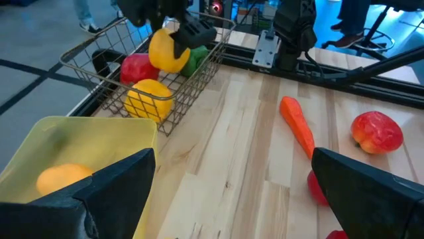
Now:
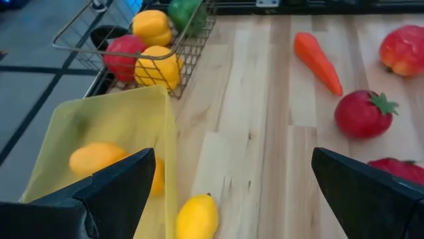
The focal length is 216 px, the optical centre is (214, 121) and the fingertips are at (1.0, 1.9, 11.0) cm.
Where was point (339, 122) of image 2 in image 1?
[311, 187]
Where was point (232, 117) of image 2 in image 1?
[213, 162]
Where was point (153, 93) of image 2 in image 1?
[143, 126]
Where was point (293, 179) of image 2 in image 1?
[262, 236]
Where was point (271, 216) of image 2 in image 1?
out of view
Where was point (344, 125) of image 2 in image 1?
[315, 191]
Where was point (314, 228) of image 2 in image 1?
out of view
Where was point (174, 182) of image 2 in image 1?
[145, 219]
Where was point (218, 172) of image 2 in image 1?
[190, 217]
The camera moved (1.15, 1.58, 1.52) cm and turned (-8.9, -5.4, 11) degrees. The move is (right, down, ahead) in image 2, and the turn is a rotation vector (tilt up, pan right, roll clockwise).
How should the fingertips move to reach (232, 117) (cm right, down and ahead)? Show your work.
In image 1: (213, 162)
Lens distortion: small, but the point shifts too little to triangulate reliably
Depth by eye ≈ 36.9 cm
Right of the camera = (x - centre x) * depth / focal length = (232 - 214) * 36.9 / 216 = 3.1 cm
Down from the camera = (y - centre y) * depth / focal length = (117 - 121) * 36.9 / 216 = -0.7 cm
Offset = (right, down, depth) - fingertips = (3.1, -0.7, 36.9) - (1.0, 1.9, 11.0) = (2.1, -2.6, 25.9) cm
Would the fingertips close on that exact spot? no
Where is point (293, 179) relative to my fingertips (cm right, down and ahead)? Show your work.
In image 1: (262, 236)
Lens distortion: small
Corrected for the turn = (262, 236) rotated by (8.9, 5.4, -11) degrees = (297, 186)
Disparity in y = 186 - 179 = 7 px, too small to triangulate
Depth by eye ≈ 30.1 cm
Right of the camera ≈ 11.2 cm
Down from the camera ≈ 8.1 cm
Offset = (right, down, depth) - fingertips = (11.2, 8.1, 30.1) - (1.0, 1.9, 11.0) = (10.2, 6.2, 19.1) cm
Would the fingertips close on that exact spot? no
